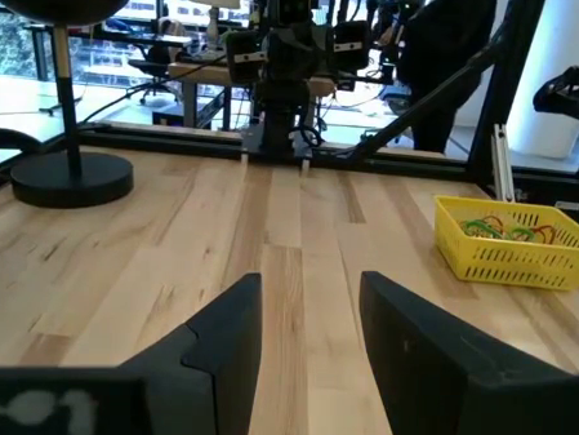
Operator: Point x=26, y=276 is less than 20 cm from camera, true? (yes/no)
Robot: No.
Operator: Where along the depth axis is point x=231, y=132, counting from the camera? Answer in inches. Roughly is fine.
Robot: 34 in.
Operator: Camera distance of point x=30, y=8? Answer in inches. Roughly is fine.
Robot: 17 in.
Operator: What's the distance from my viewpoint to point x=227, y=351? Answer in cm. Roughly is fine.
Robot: 6 cm.
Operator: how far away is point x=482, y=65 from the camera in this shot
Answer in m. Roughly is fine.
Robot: 0.69 m.
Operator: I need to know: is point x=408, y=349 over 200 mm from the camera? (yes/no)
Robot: No.
